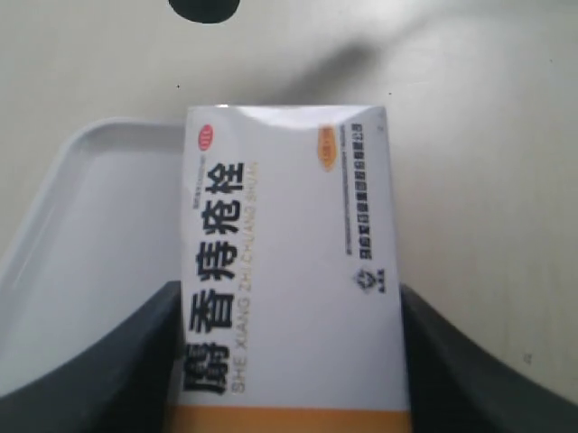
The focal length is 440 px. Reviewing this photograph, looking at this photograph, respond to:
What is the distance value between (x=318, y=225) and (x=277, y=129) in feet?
0.090

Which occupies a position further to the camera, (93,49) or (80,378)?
(93,49)

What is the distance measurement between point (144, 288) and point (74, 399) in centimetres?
16.6

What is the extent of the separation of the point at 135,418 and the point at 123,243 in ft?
0.575

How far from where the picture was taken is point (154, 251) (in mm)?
237

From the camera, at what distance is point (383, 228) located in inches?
4.11

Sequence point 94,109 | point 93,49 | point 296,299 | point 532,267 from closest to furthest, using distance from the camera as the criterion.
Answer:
point 296,299, point 532,267, point 94,109, point 93,49

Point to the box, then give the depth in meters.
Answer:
[287,262], 0.101 meters

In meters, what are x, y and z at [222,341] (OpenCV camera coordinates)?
(-0.014, 0.031, 0.096)

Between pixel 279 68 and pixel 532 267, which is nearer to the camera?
pixel 532 267

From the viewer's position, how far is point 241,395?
0.221 ft

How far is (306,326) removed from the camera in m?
0.095

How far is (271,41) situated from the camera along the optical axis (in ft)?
1.067

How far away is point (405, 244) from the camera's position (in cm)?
22.5

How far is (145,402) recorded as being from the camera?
83 millimetres

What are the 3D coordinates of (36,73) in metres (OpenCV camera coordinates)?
(-0.185, -0.091, 0.331)

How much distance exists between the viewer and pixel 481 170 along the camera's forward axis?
245mm

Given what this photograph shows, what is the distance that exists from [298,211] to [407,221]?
14.1 cm
